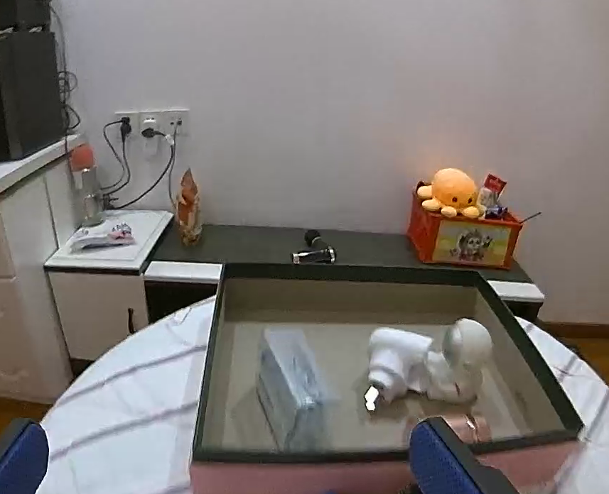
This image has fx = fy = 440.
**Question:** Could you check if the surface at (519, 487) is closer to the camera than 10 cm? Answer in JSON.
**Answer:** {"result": false}

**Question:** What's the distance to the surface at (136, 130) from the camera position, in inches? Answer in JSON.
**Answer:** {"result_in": 51.9}

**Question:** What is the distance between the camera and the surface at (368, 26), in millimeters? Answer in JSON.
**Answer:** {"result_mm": 1231}

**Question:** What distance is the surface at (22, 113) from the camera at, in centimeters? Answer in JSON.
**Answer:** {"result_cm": 100.1}

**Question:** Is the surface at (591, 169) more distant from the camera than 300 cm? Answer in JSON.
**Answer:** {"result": false}

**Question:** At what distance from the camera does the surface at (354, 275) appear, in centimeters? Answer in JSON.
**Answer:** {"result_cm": 45.2}

